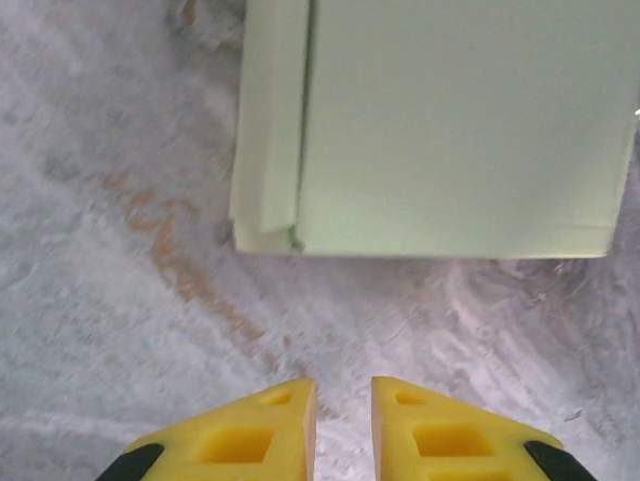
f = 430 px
the box near (449,122) distance from viewpoint = 0.119 m
estimated depth of point (215,107) = 0.131 m
depth to point (54,166) = 0.111 m
nearer of point (451,402) and point (379,128) = Point (451,402)
camera range to point (625,351) = 0.331 m
depth excess of point (180,318) over point (441,12) = 0.022 m
